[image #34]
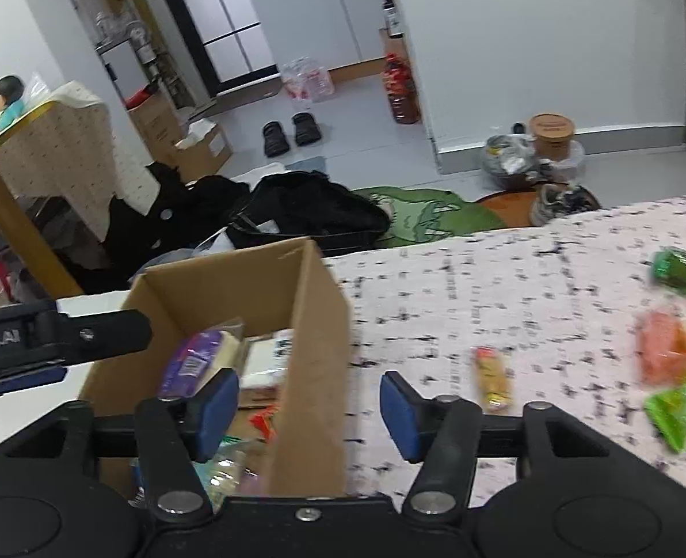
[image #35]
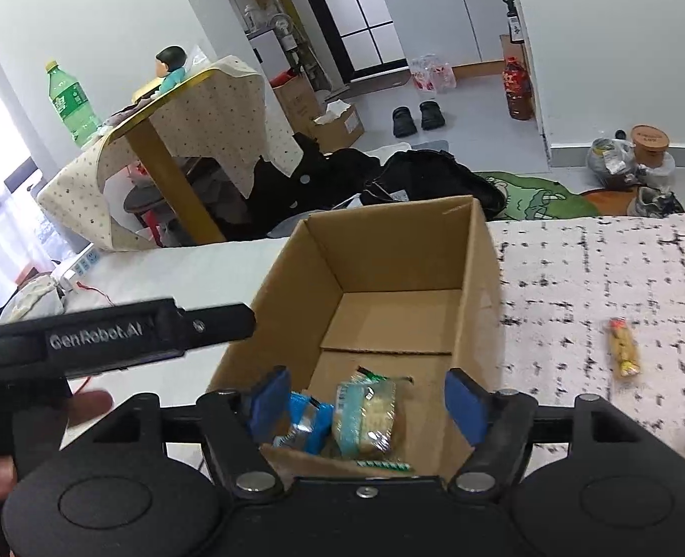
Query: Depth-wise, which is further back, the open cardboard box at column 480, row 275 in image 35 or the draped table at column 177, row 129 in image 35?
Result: The draped table.
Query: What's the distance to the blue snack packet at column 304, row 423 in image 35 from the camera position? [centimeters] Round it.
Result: 26 cm, roughly.
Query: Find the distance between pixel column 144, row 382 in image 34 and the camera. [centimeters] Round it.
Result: The depth is 31 cm.
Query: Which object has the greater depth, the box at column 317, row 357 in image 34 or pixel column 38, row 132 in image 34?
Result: Pixel column 38, row 132 in image 34.
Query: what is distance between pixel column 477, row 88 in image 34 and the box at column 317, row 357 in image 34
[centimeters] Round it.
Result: I get 119 cm.
